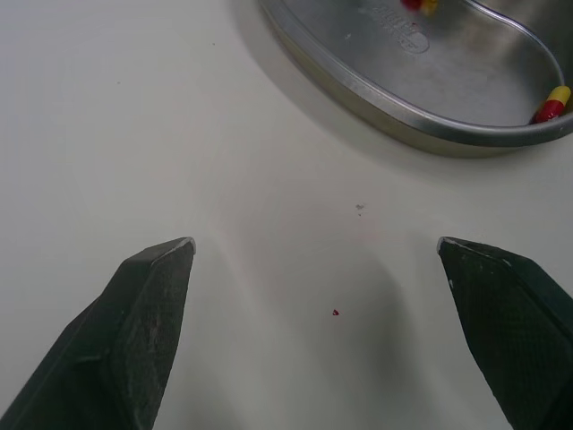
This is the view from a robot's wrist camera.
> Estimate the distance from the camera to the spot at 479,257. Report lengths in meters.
0.081
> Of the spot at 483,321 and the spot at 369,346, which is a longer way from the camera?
spot at 369,346
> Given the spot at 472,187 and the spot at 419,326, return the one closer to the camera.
spot at 419,326
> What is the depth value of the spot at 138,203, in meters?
0.127
